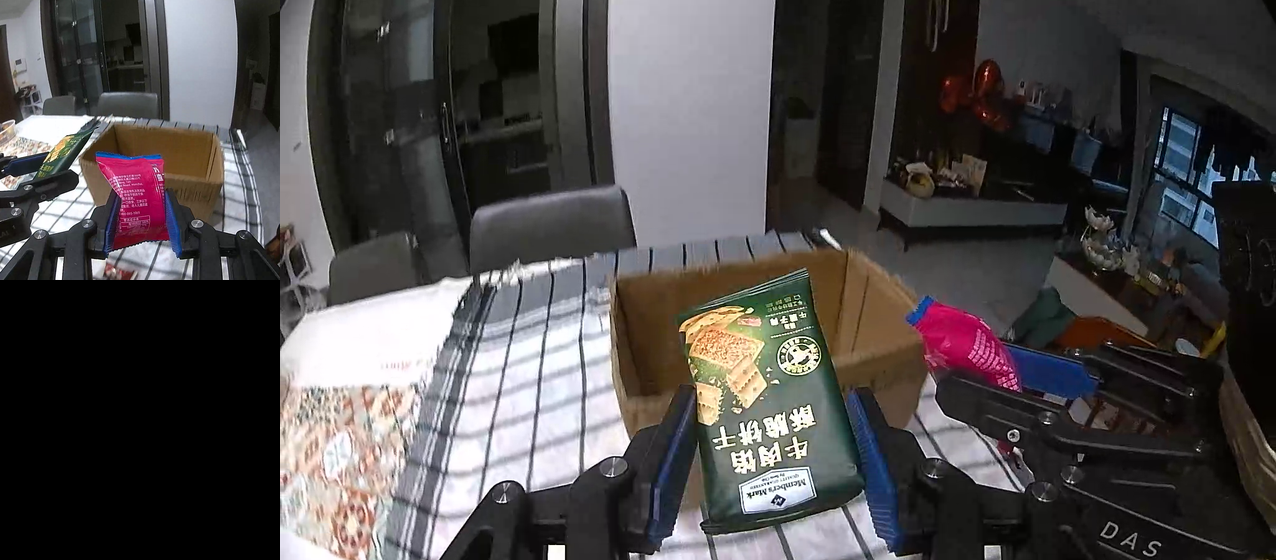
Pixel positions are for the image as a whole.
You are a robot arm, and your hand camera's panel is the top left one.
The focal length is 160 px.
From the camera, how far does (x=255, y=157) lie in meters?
1.538

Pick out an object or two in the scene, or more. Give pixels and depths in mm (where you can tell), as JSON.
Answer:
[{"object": "basket", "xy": [0, 135]}, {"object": "pink snack packet", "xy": [140, 192], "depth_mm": 101}, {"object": "green packet", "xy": [64, 152], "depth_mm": 139}, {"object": "box", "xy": [192, 179], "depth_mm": 202}]

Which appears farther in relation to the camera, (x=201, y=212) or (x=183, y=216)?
(x=201, y=212)

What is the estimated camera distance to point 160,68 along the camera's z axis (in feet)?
4.581

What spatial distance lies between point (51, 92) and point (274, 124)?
3.566 metres

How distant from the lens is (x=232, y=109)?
4.160ft

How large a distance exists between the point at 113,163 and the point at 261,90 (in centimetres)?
360.5

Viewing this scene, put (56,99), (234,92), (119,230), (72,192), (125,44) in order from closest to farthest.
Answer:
(119,230)
(72,192)
(56,99)
(234,92)
(125,44)

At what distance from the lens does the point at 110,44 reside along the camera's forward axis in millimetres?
3445

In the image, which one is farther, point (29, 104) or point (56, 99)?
point (29, 104)

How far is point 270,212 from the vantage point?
0.917m

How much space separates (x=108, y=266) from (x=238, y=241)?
25.1 cm

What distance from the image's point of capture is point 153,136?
356 millimetres

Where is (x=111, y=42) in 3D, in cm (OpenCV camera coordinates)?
(-69.4, -237.9, 339.6)

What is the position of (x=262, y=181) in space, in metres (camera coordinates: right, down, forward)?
(1.196, 0.390, 1.208)

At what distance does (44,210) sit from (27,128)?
774 mm

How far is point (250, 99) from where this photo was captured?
2.735 metres

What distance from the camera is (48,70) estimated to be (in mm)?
1768
